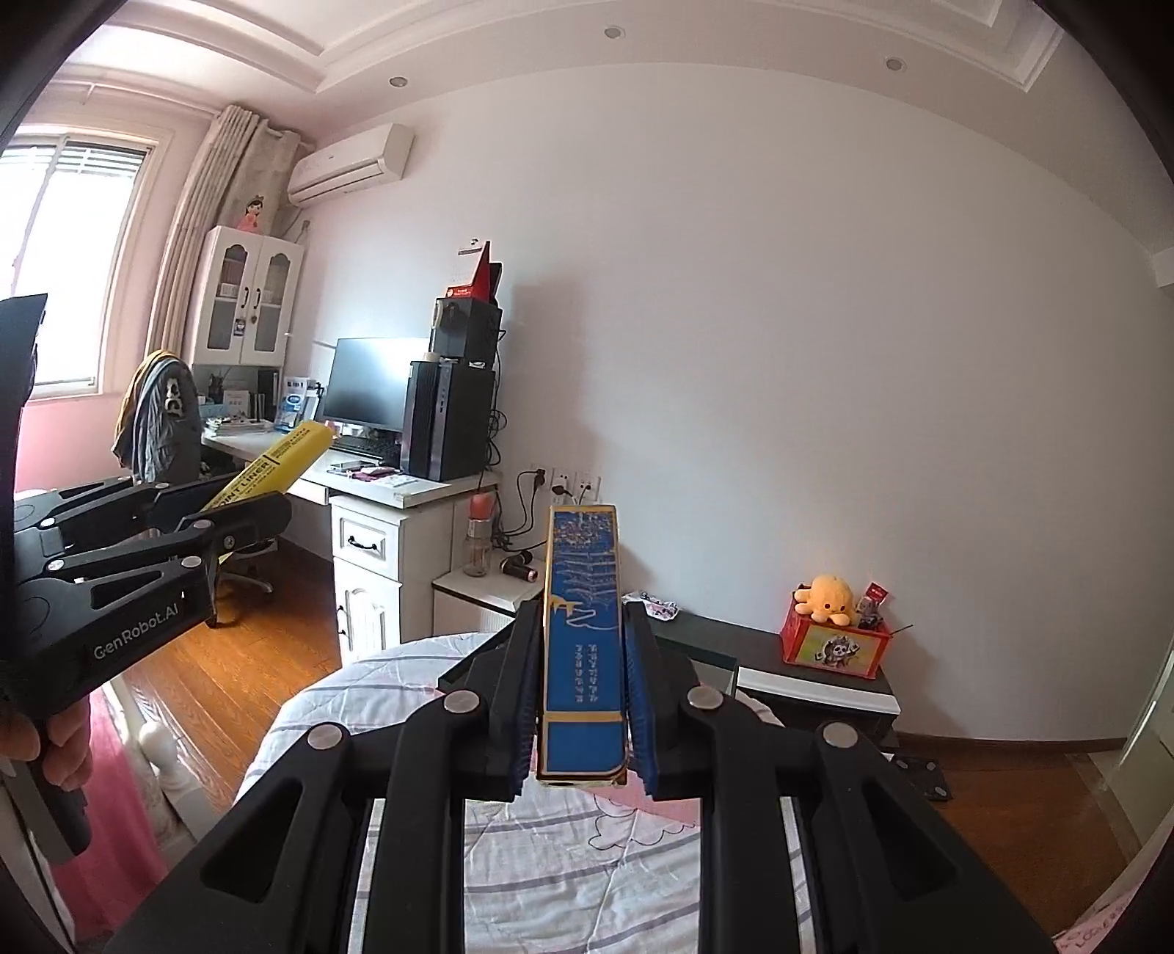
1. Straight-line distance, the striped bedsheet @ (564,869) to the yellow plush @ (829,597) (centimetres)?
116.1
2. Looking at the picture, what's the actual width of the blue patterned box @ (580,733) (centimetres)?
1.7
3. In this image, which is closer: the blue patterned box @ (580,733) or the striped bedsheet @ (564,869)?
blue patterned box
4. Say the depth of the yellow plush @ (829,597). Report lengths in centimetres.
115.7
